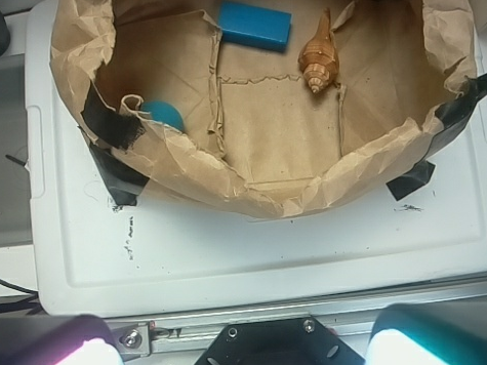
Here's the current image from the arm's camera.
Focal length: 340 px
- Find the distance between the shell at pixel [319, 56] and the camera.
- 27.4 cm
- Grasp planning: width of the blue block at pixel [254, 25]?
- 3.4 cm
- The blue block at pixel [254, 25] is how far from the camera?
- 28.9 cm
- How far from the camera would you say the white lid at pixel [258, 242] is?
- 29.1 cm
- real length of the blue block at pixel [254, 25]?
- 6.4 cm
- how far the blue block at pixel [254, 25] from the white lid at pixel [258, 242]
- 18.9 cm
